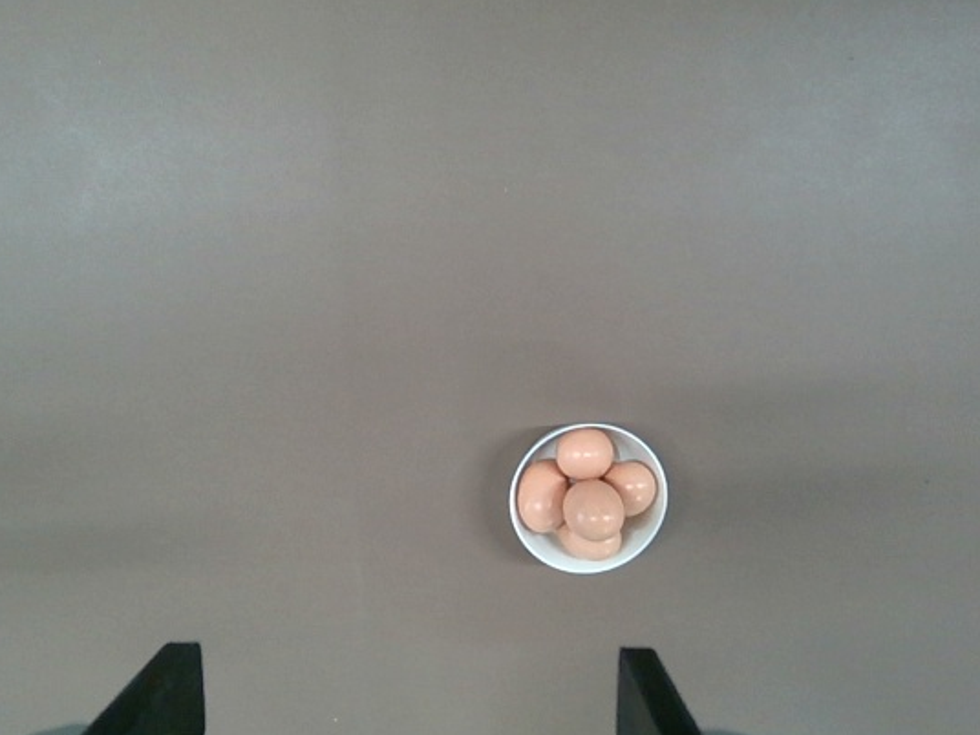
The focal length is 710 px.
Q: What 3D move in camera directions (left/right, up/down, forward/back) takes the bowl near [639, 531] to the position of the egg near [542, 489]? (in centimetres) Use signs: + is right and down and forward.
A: -7.5, -3.4, -1.1
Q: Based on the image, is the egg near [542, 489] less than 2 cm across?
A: No
